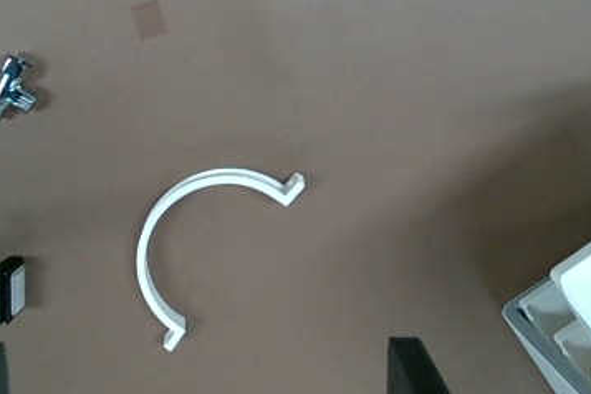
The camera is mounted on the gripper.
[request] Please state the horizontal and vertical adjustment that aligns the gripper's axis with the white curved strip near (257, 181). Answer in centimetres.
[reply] 2.3 centimetres to the right, then 3.5 centimetres down
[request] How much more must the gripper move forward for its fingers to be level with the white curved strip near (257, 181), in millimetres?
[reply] 399 millimetres
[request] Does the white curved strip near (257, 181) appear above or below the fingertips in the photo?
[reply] above
